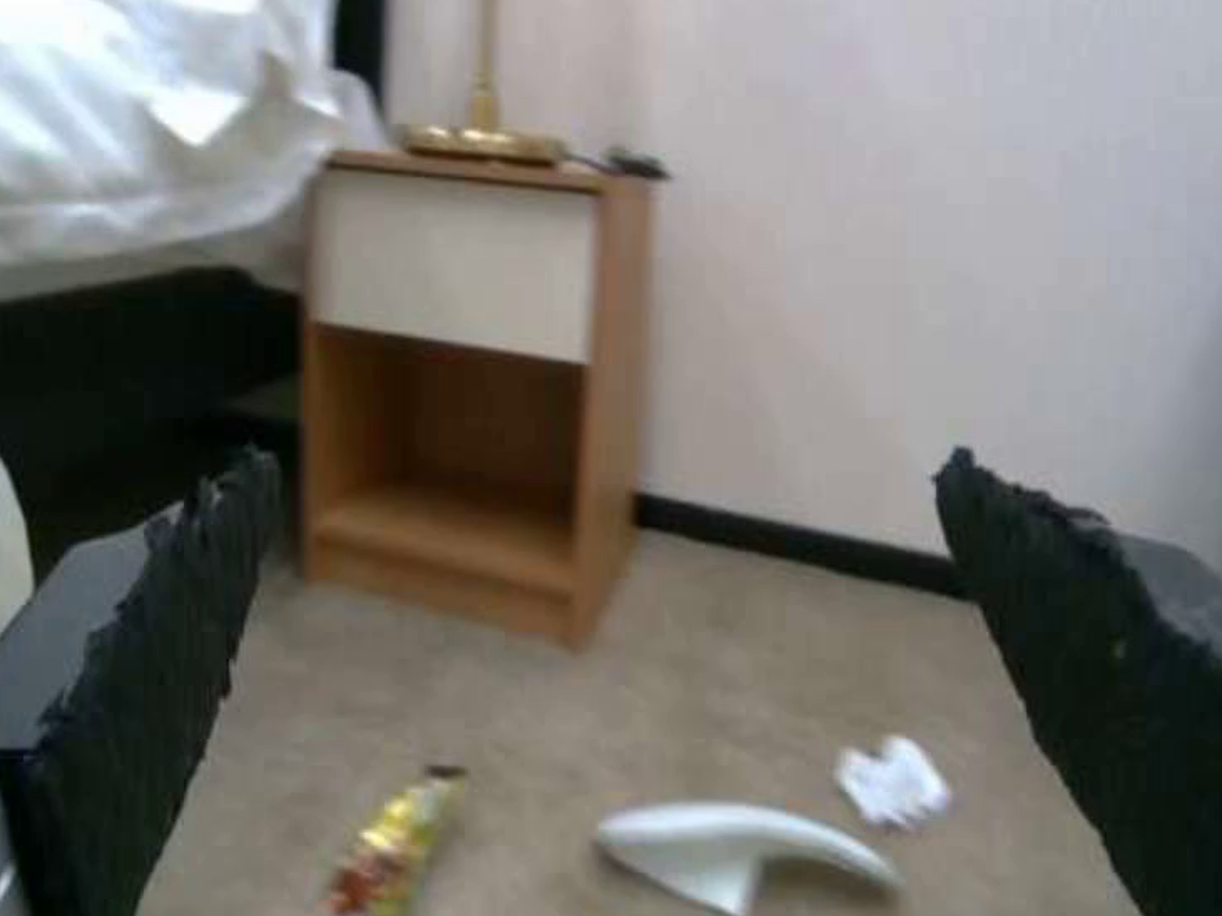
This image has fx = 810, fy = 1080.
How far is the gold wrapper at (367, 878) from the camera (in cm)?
68.3
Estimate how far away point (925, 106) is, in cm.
113.0
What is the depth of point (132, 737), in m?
0.08
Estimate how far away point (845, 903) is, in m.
0.69
